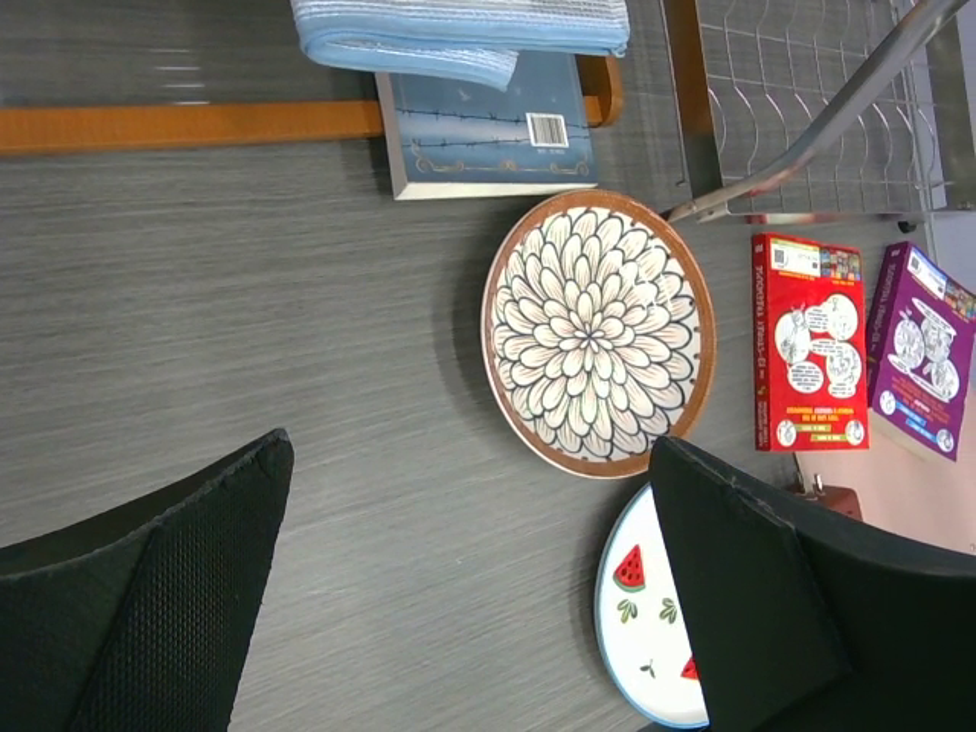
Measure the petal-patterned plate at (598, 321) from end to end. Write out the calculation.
Real span ≈ 20.3 cm
Endpoints: (598, 191), (598, 476)
Span in the image = 476 - 191 = 285 px
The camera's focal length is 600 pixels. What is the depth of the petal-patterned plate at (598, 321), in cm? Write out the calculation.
Distance from the camera = focal length × real span / span in the image = 600 × 20.3 / 285 = 42.7 cm
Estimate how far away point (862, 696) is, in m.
0.07
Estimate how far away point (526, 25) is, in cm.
25.8
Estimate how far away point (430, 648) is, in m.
0.39
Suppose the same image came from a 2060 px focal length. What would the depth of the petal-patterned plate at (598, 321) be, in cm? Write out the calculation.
Distance from the camera = focal length × real span / span in the image = 2060 × 20.3 / 285 = 146.7 cm
